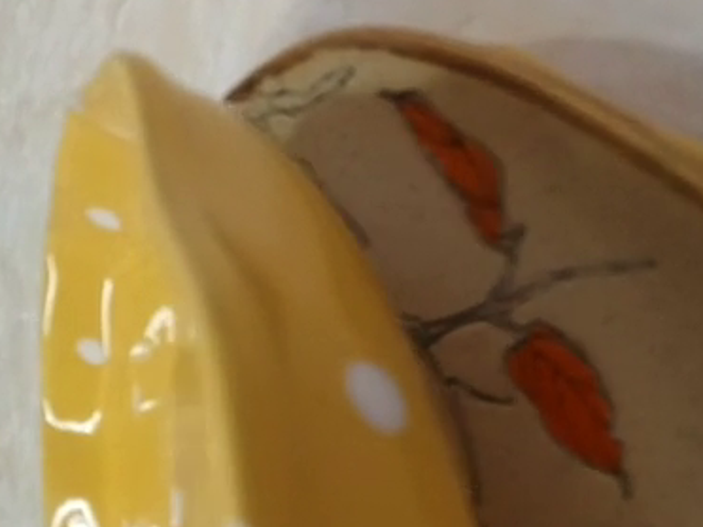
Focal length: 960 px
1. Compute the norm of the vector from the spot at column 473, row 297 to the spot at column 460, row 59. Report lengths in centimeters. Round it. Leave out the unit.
4
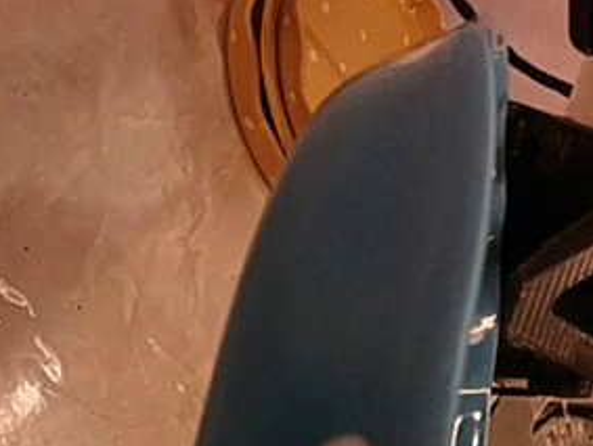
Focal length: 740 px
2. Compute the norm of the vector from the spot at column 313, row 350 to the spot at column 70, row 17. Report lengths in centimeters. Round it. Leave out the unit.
28
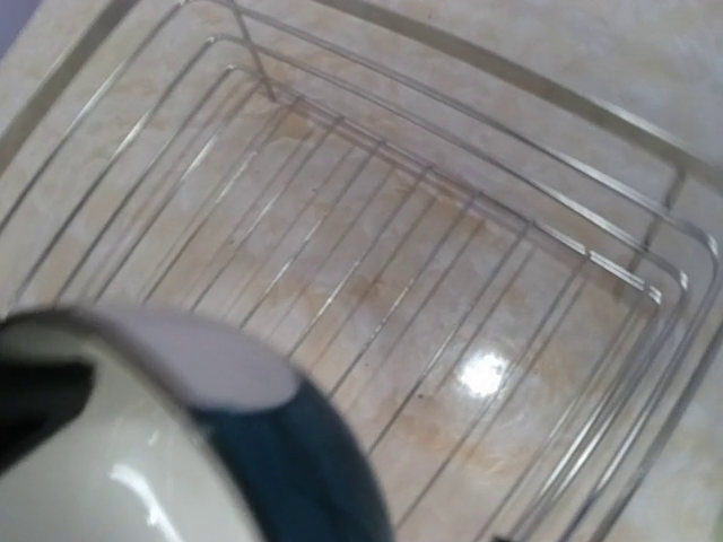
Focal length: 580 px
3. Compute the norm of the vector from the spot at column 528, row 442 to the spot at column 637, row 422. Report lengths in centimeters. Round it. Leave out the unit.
8
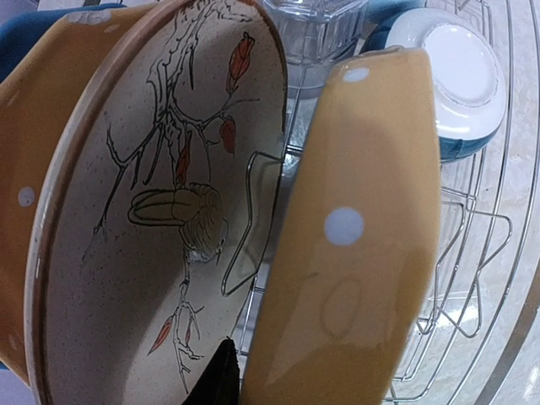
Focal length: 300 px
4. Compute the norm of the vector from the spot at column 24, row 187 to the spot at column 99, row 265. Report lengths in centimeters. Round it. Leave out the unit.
5
